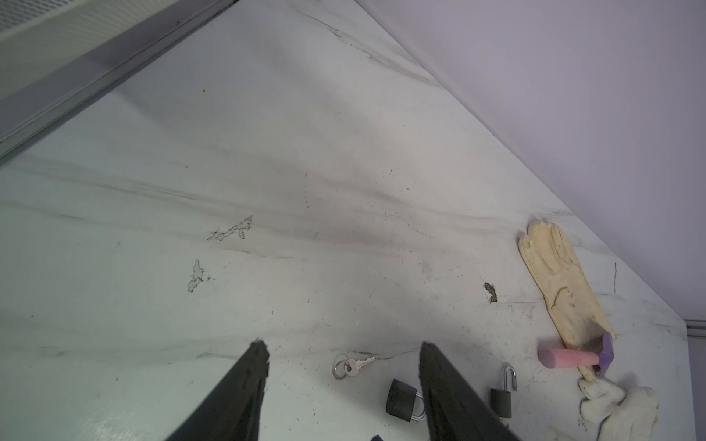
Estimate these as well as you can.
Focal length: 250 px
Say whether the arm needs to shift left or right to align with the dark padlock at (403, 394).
right

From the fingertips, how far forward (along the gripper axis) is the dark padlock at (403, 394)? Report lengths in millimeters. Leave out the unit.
103

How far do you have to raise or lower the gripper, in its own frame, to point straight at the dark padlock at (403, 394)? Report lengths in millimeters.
202 down

